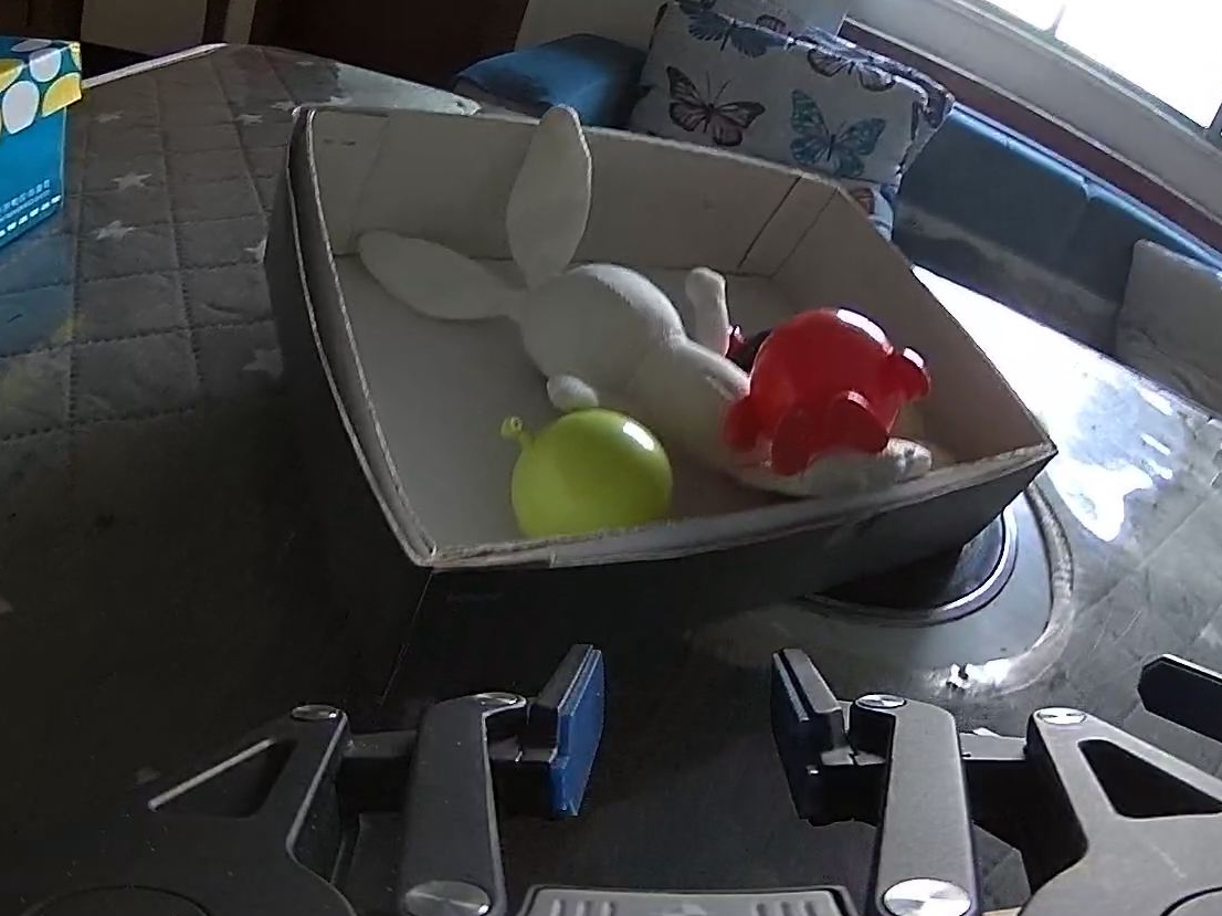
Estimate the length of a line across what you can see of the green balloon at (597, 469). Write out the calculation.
Actual size ≈ 4.5 cm
Opposite edges: (512, 481), (667, 461)
Apparent size = sqrt((667 - 512)^2 + (481 - 461)^2) = 156 px
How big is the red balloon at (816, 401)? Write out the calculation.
Actual size ≈ 5.4 cm
Opposite edges: (770, 470), (872, 321)
Apparent size = sqrt((872 - 770)^2 + (470 - 321)^2) = 181 px
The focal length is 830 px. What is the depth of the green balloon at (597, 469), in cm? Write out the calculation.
Distance = focal length * actual size / apparent size = 830 * 4.5 / 156 = 23.9 cm
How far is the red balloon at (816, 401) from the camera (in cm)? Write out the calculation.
Distance = focal length * actual size / apparent size = 830 * 5.4 / 181 = 24.8 cm
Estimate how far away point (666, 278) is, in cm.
39.5
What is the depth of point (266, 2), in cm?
195.0
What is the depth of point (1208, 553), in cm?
46.7
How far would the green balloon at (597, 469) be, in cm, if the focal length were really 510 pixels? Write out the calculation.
Distance = focal length * actual size / apparent size = 510 * 4.5 / 156 = 14.7 cm
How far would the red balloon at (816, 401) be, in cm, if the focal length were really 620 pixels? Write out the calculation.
Distance = focal length * actual size / apparent size = 620 * 5.4 / 181 = 18.5 cm
